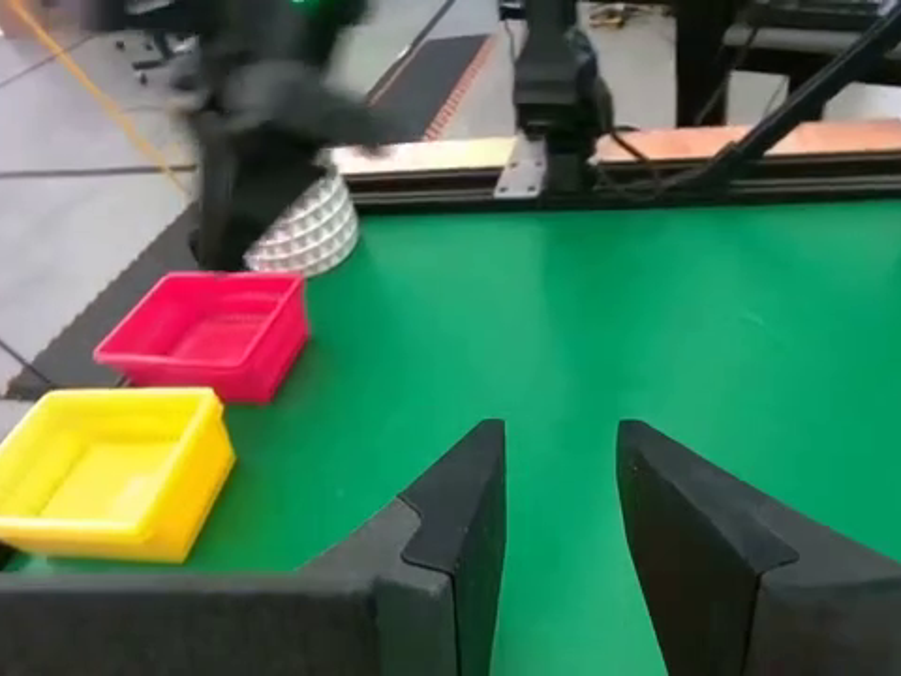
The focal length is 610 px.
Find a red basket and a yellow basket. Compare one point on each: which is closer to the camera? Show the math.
Red basket: at (213, 331), depth ≈ 58.9 cm
Yellow basket: at (96, 485), depth ≈ 46.9 cm
Compare the depths: 46.9 < 58.9
Closer to the camera: yellow basket
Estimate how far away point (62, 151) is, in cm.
335.3
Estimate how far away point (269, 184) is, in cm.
28.4
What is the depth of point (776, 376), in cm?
45.0
